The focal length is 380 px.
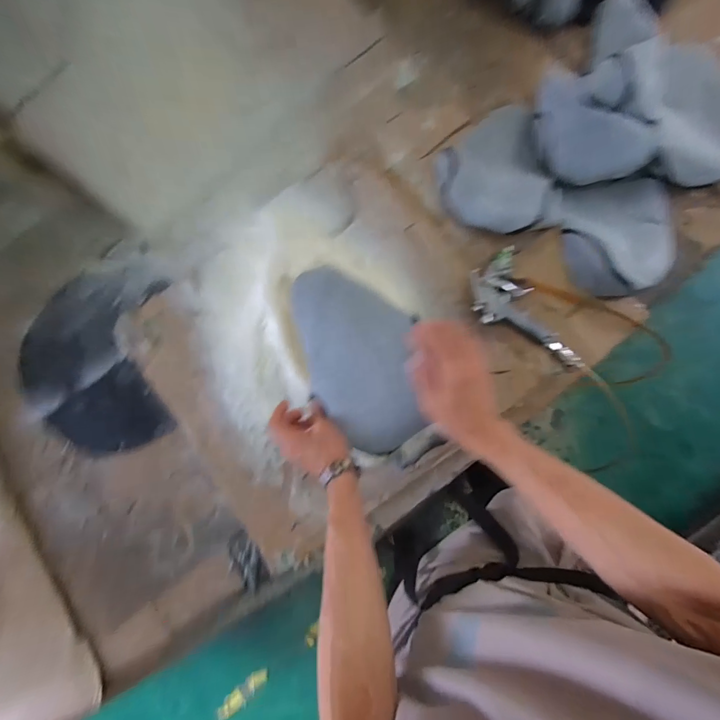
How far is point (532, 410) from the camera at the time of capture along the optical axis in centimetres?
65.5

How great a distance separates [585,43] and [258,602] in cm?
125.5

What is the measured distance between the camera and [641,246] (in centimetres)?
64.3

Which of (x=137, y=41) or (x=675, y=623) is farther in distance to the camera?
(x=137, y=41)

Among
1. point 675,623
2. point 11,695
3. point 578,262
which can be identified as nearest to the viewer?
point 675,623

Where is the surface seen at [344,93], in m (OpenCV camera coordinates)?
(-0.028, -0.484, 0.690)

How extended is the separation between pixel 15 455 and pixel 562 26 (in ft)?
4.465

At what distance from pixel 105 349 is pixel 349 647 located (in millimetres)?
680

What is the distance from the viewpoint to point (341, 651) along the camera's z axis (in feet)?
1.222

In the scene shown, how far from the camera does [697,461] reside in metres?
1.272

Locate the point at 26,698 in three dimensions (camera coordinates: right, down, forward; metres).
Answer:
(-0.629, 0.638, 0.715)

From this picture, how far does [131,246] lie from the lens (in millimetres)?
710

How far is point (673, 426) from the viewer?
1305 mm

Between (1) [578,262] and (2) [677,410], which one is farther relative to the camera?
(2) [677,410]

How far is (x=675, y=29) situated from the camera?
76.7cm

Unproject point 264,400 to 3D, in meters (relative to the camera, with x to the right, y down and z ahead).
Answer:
(-0.169, 0.072, 0.674)

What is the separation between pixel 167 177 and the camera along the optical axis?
68.8 centimetres

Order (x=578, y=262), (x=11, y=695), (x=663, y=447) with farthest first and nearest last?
(x=663, y=447) > (x=11, y=695) > (x=578, y=262)

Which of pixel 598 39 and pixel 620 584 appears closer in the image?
pixel 620 584

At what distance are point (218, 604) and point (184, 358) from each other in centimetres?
45.8

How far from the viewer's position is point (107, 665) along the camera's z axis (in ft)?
2.260

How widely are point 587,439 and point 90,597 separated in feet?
4.600

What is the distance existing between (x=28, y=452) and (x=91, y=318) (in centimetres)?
27.0
